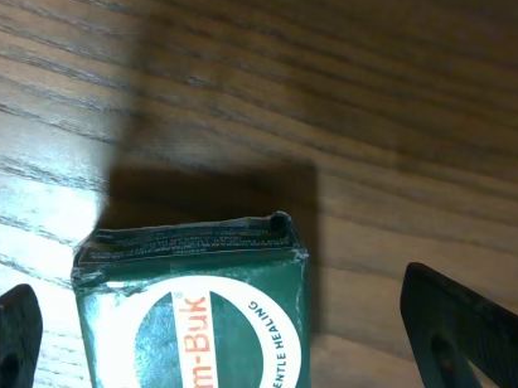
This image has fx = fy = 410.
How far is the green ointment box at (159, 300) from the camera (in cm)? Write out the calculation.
Physical span ≈ 5.8 cm
Edges: (77, 300), (305, 300)
Span in the image = 305 − 77 = 228 px
Depth = focal length × physical span ÷ span in the image = 410 × 5.8 ÷ 228 = 10.4 cm
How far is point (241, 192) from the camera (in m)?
0.124
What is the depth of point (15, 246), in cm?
12.7
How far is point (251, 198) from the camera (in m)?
0.125
